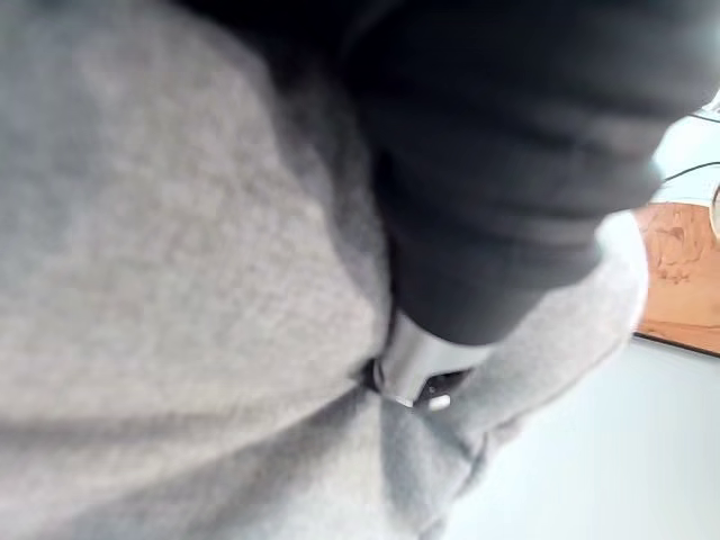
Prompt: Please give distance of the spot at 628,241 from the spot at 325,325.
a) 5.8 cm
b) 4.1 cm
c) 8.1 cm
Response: c

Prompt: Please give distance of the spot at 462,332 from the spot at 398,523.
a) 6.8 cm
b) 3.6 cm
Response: a

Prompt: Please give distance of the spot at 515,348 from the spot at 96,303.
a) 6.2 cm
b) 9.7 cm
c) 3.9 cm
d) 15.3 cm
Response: b

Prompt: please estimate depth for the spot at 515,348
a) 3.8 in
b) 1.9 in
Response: a

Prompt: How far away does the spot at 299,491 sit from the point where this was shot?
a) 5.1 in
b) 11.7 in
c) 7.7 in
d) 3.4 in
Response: d

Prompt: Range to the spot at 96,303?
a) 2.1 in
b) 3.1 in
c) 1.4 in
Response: a

